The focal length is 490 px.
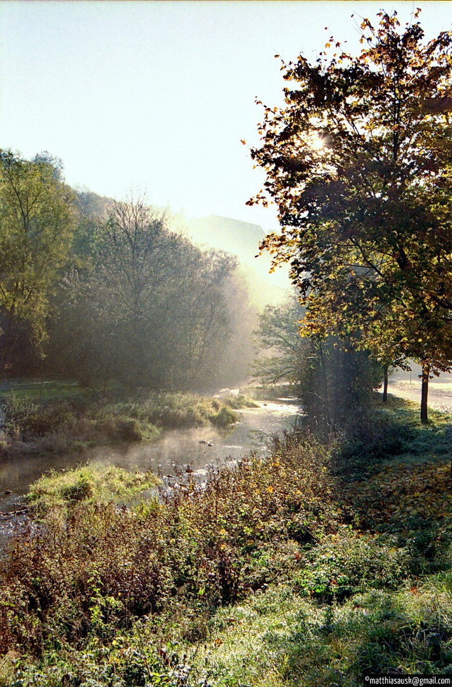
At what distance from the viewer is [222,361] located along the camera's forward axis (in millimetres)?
54750

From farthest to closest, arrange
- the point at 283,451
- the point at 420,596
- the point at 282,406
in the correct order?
the point at 282,406
the point at 283,451
the point at 420,596

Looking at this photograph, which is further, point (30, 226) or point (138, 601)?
point (30, 226)

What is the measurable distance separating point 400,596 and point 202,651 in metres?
2.15

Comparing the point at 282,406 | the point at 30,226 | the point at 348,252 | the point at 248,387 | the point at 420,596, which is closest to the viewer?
the point at 420,596

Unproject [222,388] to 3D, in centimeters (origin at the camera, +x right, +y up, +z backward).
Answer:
(-34, -477, -5172)

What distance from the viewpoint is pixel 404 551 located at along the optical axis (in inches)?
263

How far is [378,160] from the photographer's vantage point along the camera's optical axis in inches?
367

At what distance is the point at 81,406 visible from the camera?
26312mm

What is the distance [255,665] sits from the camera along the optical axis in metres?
4.46

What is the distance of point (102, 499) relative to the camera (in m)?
13.7

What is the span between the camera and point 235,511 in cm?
938

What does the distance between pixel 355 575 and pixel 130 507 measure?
6.99 meters

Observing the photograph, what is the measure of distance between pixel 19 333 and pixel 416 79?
34.0 m

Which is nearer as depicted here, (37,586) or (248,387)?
(37,586)

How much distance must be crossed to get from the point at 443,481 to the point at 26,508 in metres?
10.9

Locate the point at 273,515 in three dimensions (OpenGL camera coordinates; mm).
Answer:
(905, -3262, -9227)

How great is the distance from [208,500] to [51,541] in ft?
10.5

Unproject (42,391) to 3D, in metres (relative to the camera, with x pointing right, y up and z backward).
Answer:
(-11.01, -2.89, -29.25)

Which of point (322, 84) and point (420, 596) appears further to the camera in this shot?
point (322, 84)

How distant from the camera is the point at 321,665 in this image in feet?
13.8

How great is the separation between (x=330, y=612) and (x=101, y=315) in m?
30.9

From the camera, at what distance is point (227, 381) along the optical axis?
56.7 m
